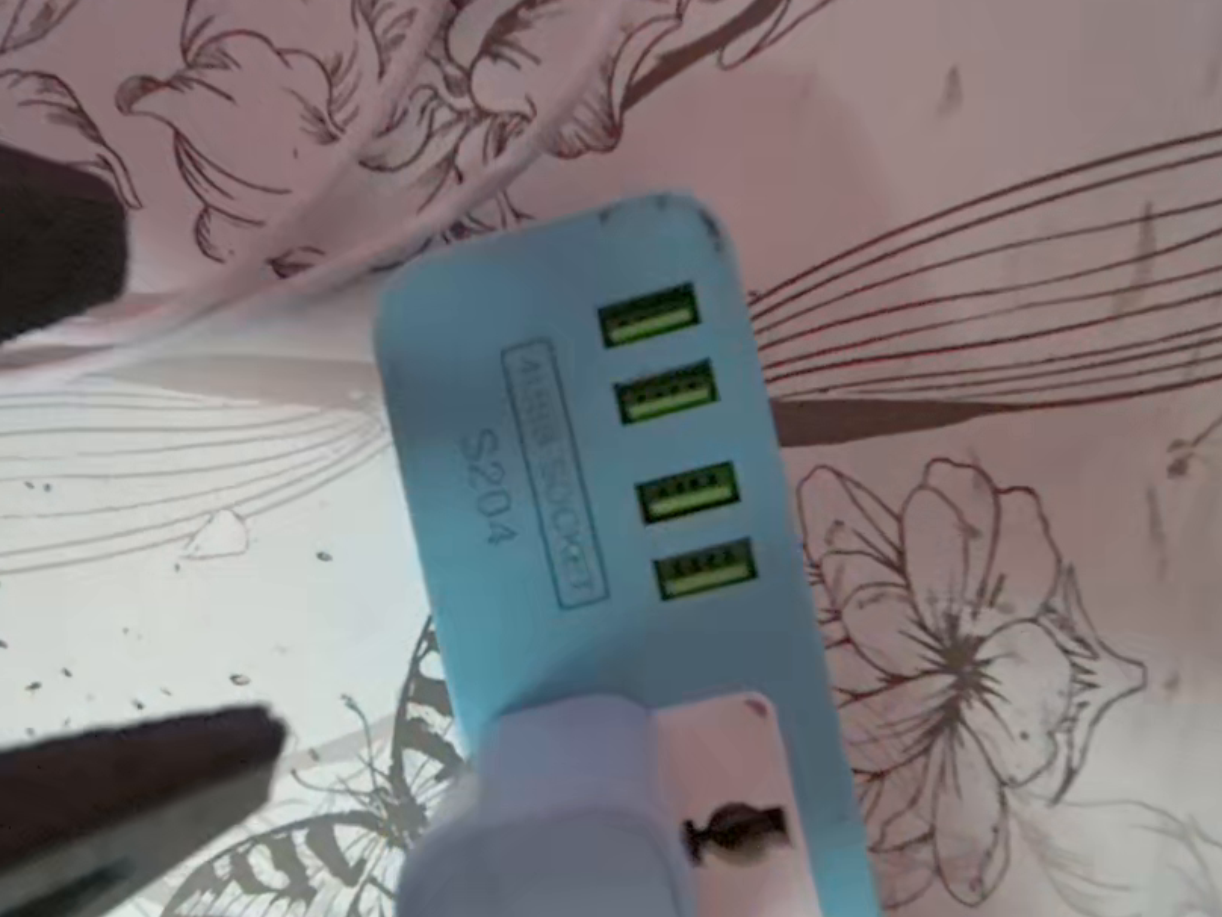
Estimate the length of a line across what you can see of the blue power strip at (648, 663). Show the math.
Physical span ≈ 4.8 cm
Opposite edges: (454, 707), (816, 626)
Span in pixels = sqrt((816 - 454)^2 + (707 - 626)^2) = 371 px
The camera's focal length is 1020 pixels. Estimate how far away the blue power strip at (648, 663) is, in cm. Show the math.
Depth = focal length * physical span / span in pixels = 1020 * 4.8 / 371 = 13.2 cm
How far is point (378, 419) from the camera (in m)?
0.169
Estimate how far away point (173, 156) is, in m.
0.172
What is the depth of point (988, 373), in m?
0.154
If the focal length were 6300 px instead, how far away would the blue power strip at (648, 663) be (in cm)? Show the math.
Depth = focal length * physical span / span in pixels = 6300 * 4.8 / 371 = 81.5 cm
